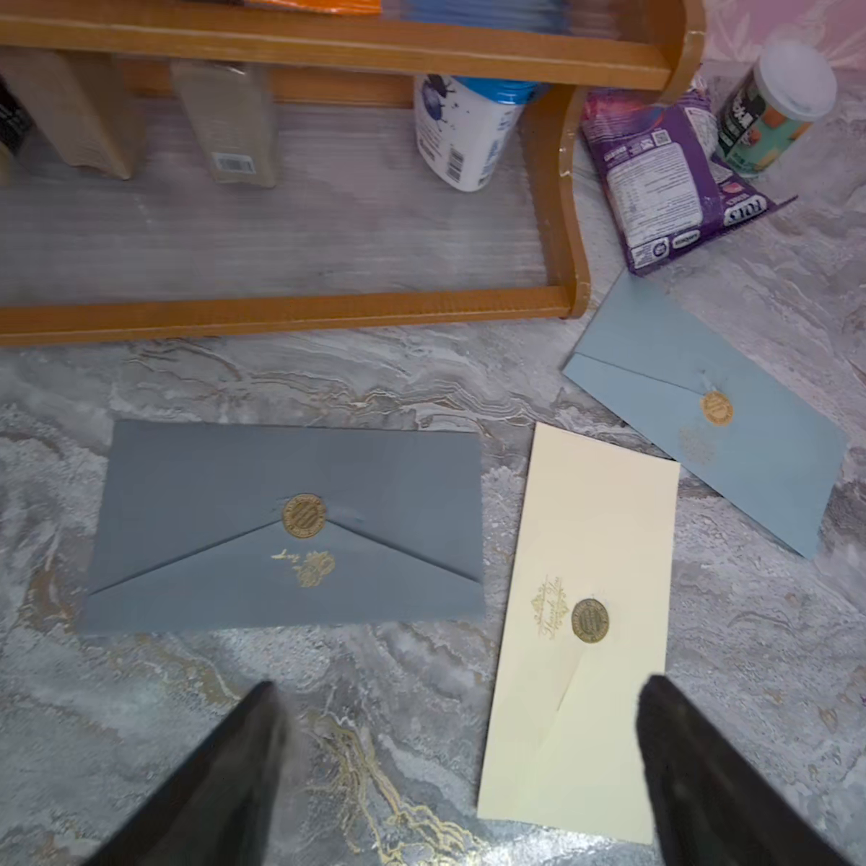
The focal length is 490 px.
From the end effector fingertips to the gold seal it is 24.0 cm.
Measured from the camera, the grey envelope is 28.8 cm away.
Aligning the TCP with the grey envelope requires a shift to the left.
